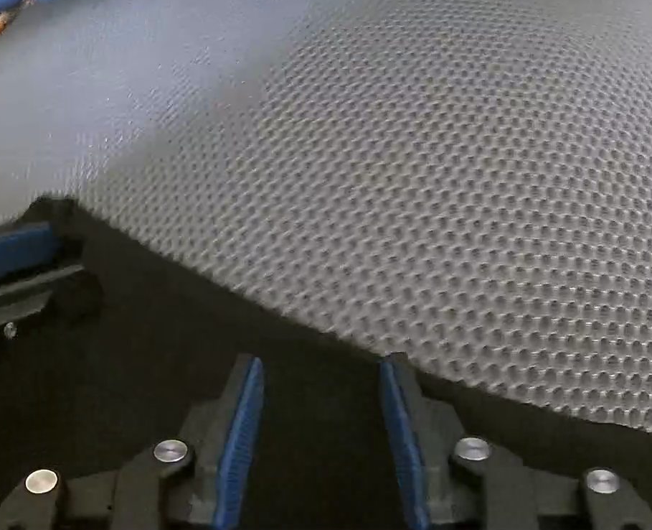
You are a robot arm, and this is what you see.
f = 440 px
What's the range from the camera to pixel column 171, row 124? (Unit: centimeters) 23 centimeters
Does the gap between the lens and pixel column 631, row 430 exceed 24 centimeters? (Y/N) N
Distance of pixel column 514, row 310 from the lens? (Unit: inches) 6 inches
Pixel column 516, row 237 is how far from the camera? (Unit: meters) 0.15 meters
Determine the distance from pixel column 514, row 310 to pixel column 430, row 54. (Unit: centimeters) 13 centimeters
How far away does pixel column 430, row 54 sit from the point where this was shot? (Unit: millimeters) 199 millimeters
